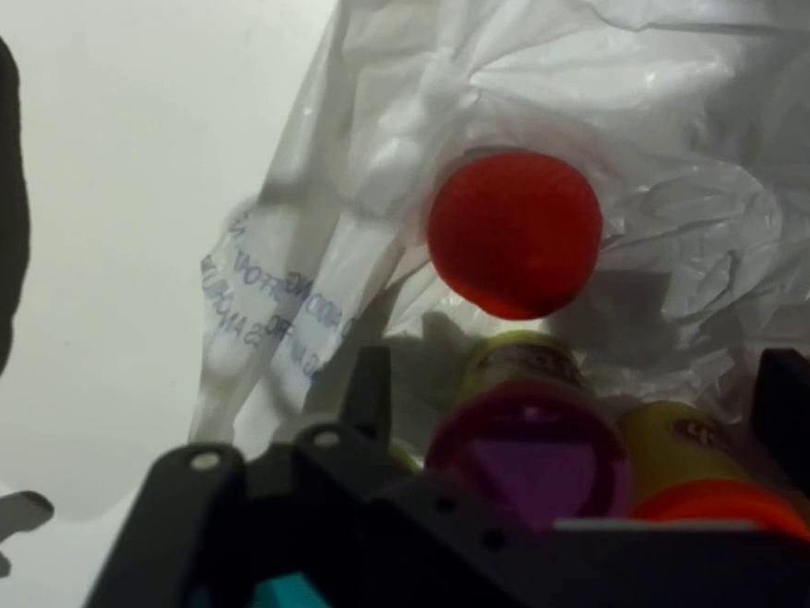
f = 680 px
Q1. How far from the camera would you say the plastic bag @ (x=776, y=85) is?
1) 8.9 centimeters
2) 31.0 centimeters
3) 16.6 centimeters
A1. 3

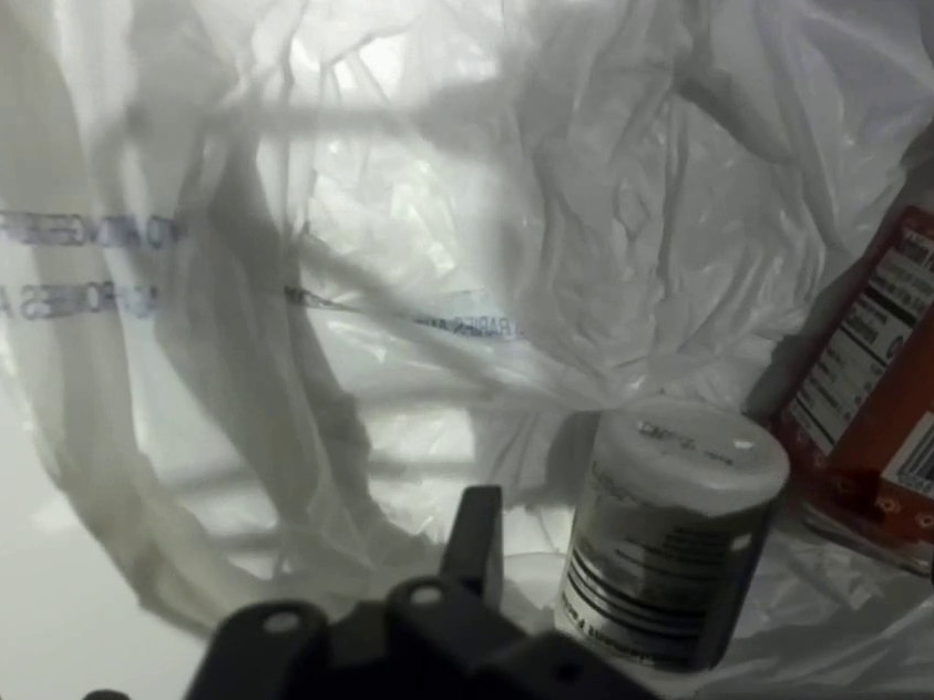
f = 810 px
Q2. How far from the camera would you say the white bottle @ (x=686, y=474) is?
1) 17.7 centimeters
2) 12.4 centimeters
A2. 1

